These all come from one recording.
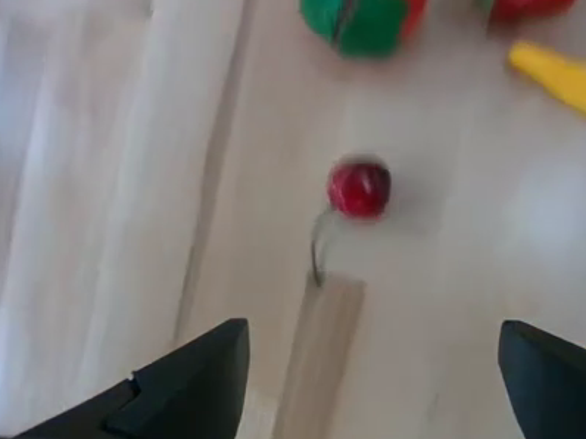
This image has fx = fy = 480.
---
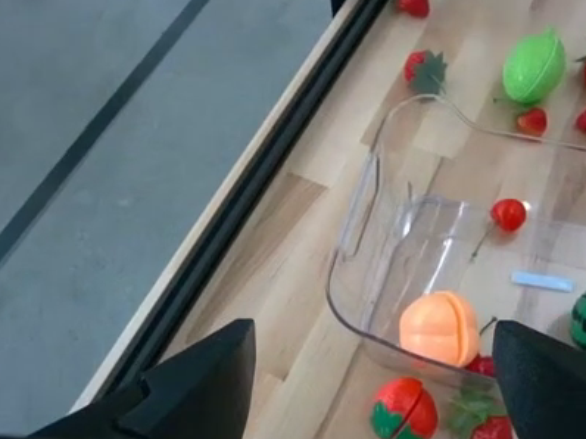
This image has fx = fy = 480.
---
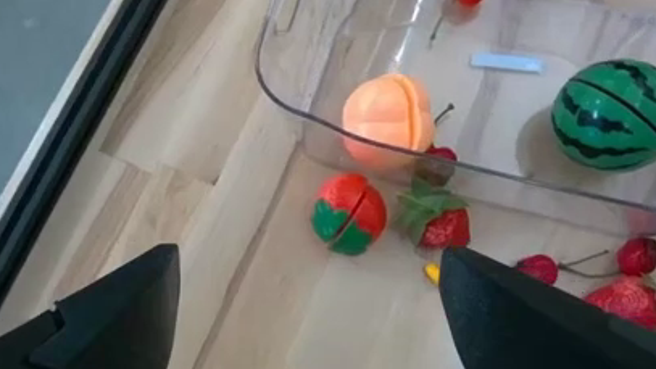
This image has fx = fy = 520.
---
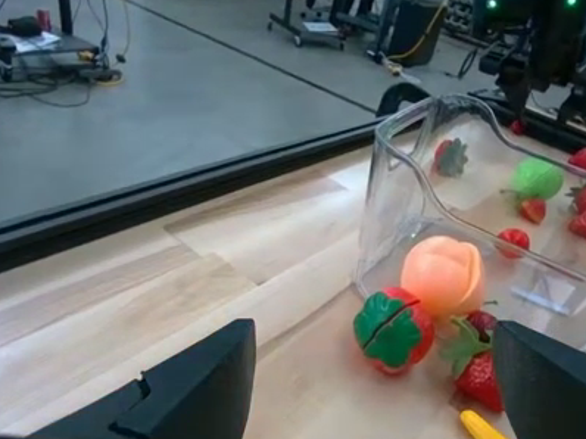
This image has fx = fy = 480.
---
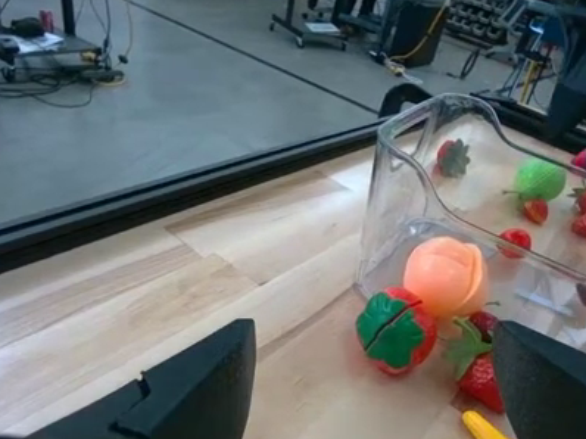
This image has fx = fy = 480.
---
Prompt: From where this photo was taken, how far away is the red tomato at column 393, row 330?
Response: approximately 26.4 cm

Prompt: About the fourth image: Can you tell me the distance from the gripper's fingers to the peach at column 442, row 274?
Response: approximately 17.8 cm

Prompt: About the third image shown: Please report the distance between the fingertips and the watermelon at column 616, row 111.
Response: approximately 23.9 cm

